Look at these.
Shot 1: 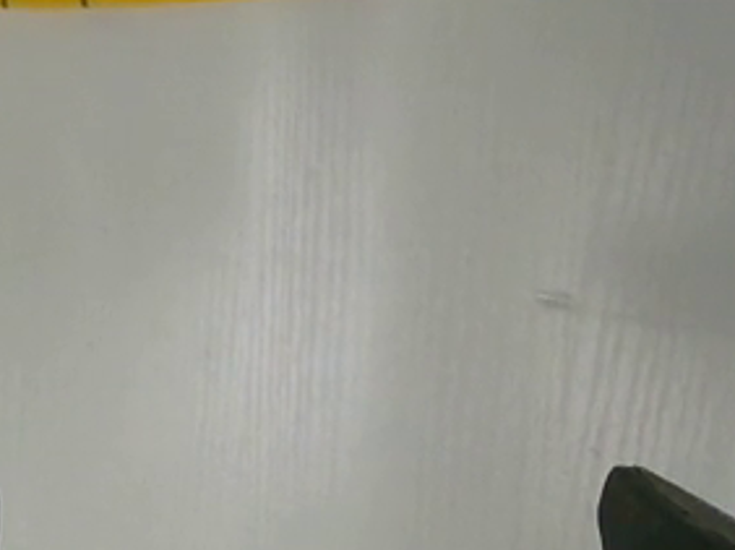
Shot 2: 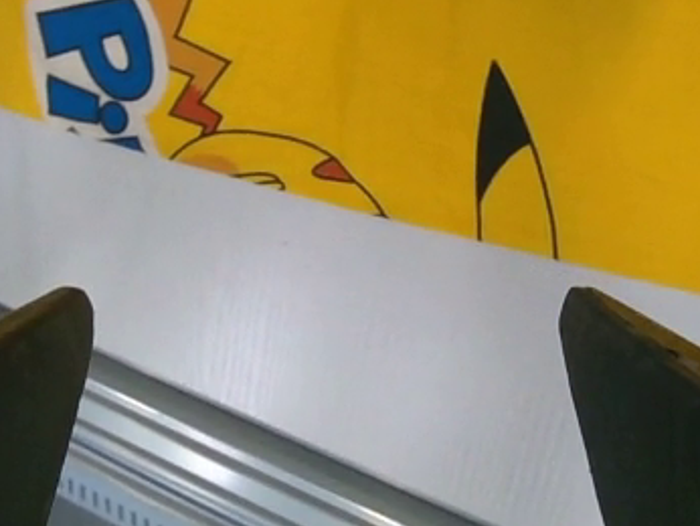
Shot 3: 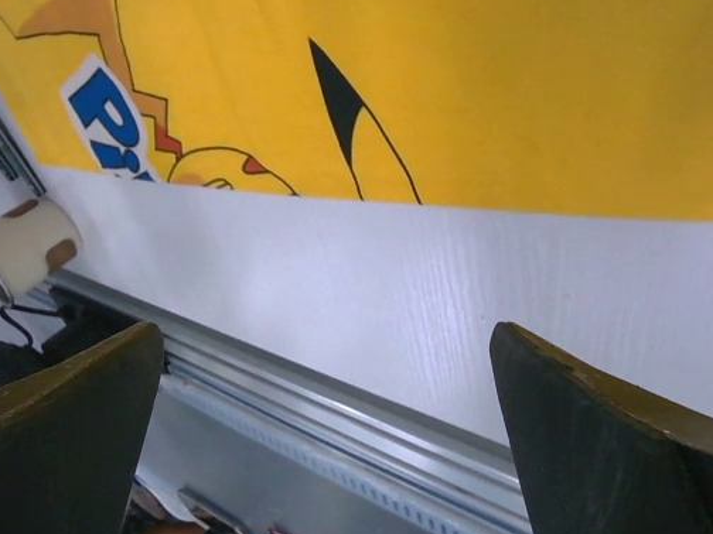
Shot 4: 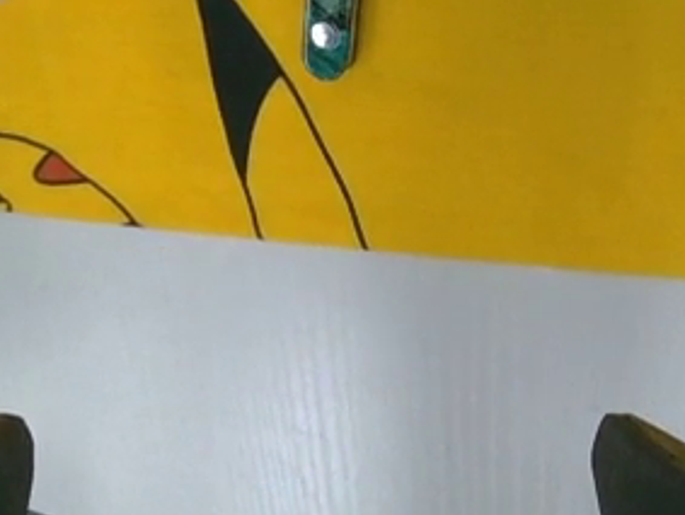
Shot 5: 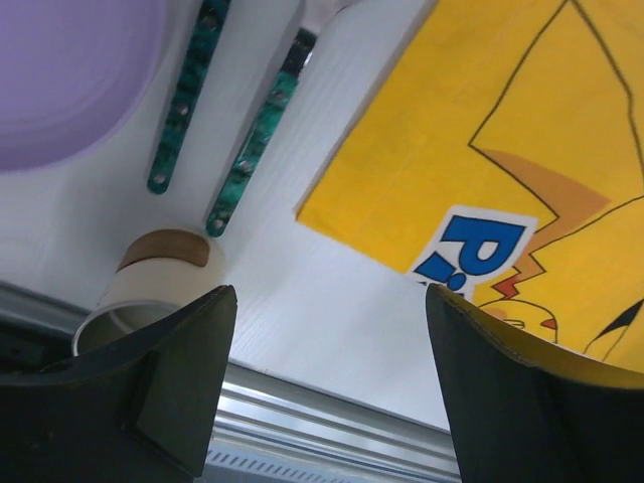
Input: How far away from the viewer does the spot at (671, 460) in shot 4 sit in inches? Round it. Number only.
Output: 5
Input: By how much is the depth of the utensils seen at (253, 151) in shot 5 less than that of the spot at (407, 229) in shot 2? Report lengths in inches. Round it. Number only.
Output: 5
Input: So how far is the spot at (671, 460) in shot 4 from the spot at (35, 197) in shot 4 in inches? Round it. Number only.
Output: 9
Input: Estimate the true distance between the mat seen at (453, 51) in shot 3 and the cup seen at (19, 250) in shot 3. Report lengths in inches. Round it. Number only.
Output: 17
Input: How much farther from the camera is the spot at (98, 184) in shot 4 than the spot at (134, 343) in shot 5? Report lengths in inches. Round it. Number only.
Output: 8
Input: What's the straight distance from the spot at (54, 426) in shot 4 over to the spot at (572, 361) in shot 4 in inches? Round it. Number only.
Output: 8
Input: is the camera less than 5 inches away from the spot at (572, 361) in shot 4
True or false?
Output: false
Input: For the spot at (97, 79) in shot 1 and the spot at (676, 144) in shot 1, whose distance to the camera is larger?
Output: spot at (97, 79) in shot 1
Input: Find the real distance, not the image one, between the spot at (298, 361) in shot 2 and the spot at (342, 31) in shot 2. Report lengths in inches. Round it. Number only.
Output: 7
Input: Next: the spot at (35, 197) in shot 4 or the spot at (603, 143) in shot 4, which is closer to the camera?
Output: spot at (603, 143) in shot 4
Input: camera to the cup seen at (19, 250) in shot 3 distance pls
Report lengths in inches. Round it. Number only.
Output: 19
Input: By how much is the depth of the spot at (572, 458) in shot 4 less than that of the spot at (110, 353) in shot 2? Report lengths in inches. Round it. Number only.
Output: 9
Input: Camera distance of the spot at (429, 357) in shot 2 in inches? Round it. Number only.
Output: 15
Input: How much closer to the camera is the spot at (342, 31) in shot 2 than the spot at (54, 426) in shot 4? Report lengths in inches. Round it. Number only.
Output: 2
